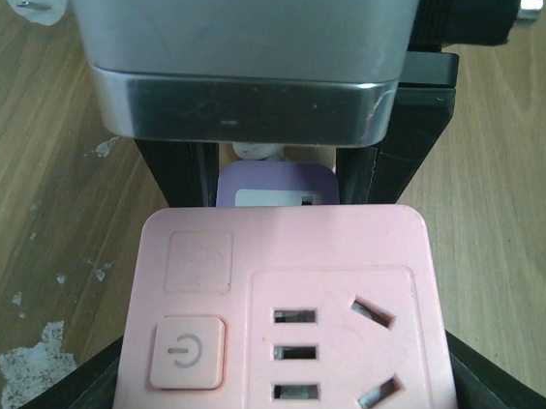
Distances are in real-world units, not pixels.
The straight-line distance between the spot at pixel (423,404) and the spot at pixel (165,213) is 6.0 centimeters.
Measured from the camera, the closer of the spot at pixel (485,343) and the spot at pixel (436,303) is the spot at pixel (436,303).
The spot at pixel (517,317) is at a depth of 16.5 centimeters.
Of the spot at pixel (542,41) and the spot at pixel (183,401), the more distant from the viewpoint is the spot at pixel (542,41).
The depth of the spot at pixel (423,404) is 6.3 centimeters.
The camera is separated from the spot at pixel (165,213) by 8.0 centimeters.
